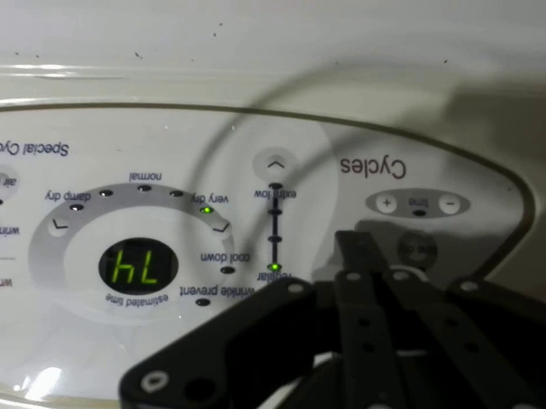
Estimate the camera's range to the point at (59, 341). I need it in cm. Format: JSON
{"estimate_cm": 17.7}

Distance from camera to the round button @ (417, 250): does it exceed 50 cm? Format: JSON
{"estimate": false}

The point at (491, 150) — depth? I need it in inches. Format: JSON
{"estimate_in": 7.9}

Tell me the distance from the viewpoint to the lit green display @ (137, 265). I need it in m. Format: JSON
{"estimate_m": 0.184}

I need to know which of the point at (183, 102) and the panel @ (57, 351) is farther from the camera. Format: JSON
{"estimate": "point at (183, 102)"}

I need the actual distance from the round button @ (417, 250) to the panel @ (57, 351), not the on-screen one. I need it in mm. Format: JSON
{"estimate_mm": 161}

